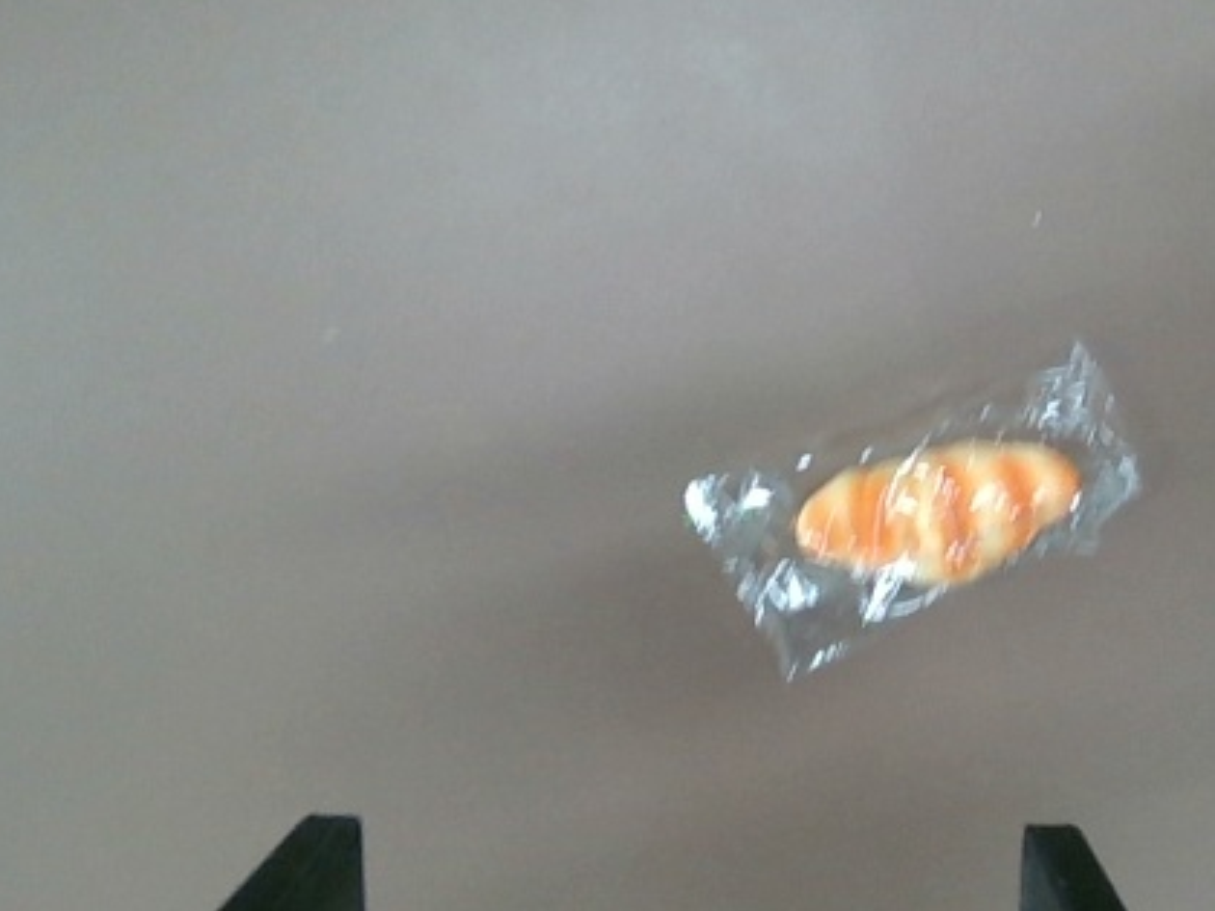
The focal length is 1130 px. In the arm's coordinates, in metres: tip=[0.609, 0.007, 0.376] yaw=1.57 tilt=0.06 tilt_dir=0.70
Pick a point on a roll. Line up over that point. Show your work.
Roll: pixel (932, 519)
Where the gripper would land: (703, 365)
Gap right in the image ≈ 0.106 m
Gap up in the image ≈ -0.071 m
Image right, in the arm's axes = (cos(yaw), sin(yaw)) = (cos(1.57), sin(1.57)) = (0.001, 1.000)
Image up, in the arm's axes = (-sin(yaw), cos(yaw)) = (-1.000, 0.001)
Move = gap right × image right + gap up × image up = 0.106 × (0.001, 1.000) + (-0.071) × (-1.000, 0.001) = (0.071, 0.106) m
Target = tip + move = (0.609, 0.007) + (0.071, 0.106) = (0.680, 0.113) m
Distance to move = √(0.071² + 0.106²) = 0.128 m
Lined up already (within 0.02 m)? 0.128 ≥ 0.02, so no
